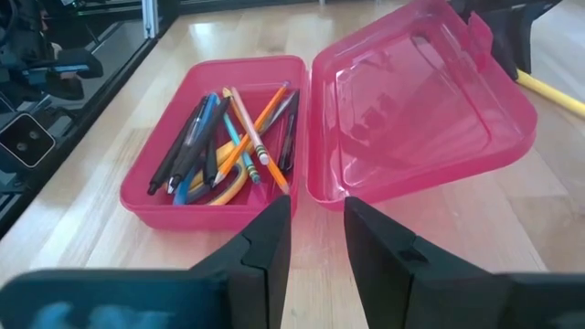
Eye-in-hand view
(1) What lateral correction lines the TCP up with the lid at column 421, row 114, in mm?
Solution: Estimate: 86mm to the right.
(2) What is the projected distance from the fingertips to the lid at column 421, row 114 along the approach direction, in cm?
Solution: 12.3cm from the fingertips.
